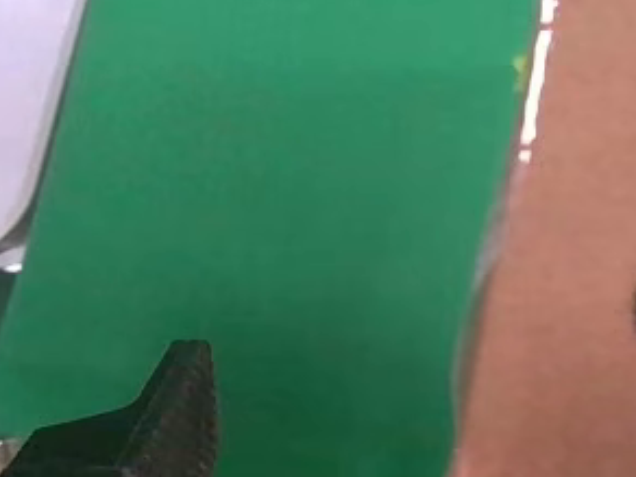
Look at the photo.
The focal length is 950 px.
From the viewpoint of this photo, the surface at (502, 118) is 39.6 cm away.
The scene depth at the surface at (107, 175) is 43.7 cm.
The distance from the camera to the surface at (358, 347) comes out to 40.1 cm.
The segment joining the surface at (502, 118) and the surface at (358, 347) has a length of 11.3 cm.
The depth of the surface at (262, 264) is 41.5 cm.
